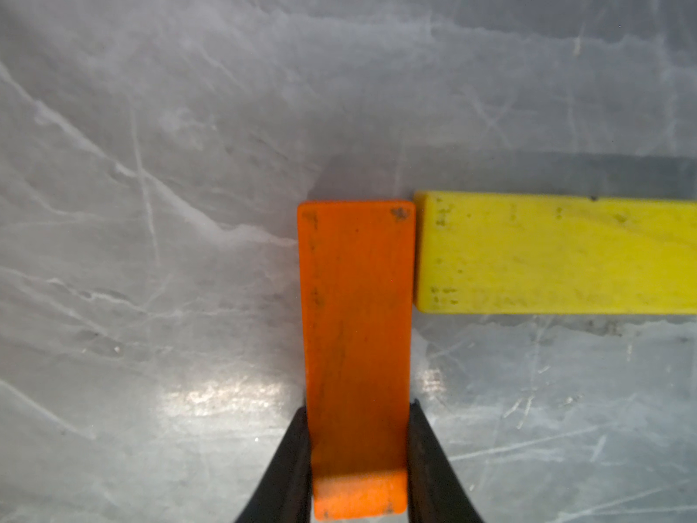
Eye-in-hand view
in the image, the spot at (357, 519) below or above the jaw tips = Below.
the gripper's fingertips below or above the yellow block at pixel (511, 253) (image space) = Below.
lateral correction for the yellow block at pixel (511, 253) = Right.
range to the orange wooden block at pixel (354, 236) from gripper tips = 60 millimetres.
